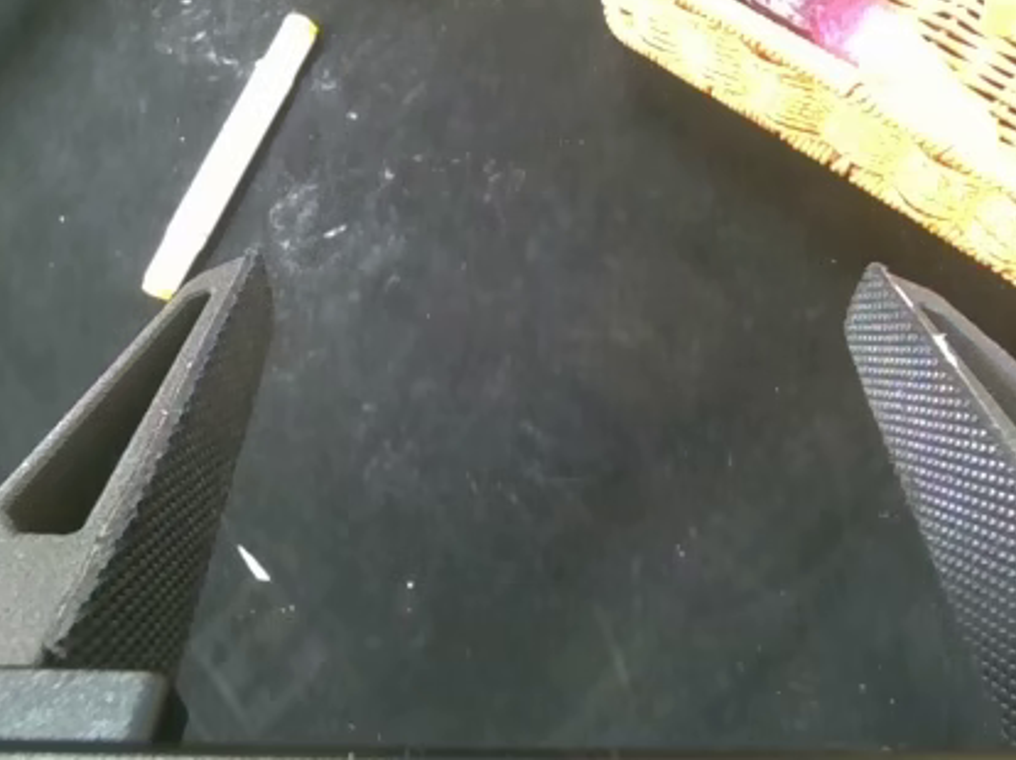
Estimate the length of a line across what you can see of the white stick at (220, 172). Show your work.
True span ~ 15.6 cm
Endpoints: (152, 295), (306, 18)
Span in the image = sqrt((306 - 152)**2 + (295 - 18)**2) = 317 px
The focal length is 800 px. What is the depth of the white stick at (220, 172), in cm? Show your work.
Depth = focal length * true span / span in the image = 800 * 15.6 / 317 = 39.4 cm
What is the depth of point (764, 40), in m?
0.240
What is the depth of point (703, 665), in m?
0.270
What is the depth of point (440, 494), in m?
0.318
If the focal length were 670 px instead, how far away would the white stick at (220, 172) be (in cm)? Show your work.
Depth = focal length * true span / span in the image = 670 * 15.6 / 317 = 33.0 cm
